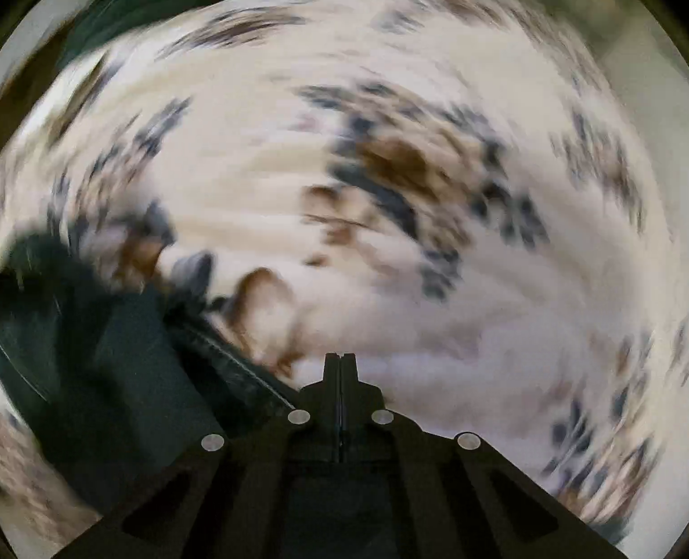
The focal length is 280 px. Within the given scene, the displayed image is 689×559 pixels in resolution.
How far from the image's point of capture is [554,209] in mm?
189

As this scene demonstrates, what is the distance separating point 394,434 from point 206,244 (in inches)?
6.48

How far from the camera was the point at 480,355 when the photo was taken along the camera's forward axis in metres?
0.15

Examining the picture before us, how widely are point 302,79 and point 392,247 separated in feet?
0.64

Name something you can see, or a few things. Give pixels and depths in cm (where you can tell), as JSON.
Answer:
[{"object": "jeans", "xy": [116, 353]}, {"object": "blanket", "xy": [387, 254], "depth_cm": 17.0}]

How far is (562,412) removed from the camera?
5.49 inches

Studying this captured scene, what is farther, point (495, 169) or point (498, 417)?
point (495, 169)

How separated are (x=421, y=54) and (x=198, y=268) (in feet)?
1.08

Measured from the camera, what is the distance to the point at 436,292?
164 mm

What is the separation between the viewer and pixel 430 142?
0.20 meters

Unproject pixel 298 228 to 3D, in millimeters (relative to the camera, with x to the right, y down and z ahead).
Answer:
(-30, -33, 174)

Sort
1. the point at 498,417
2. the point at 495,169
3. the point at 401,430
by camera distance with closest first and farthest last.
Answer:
the point at 401,430 → the point at 498,417 → the point at 495,169

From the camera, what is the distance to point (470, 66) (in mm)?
236

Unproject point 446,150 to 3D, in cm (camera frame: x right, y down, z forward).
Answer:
(8.3, -10.5, 19.7)

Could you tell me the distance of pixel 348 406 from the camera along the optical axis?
83 millimetres

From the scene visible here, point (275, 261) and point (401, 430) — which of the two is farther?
point (275, 261)

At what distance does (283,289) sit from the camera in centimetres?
16.3

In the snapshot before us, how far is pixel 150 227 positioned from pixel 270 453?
0.645 ft
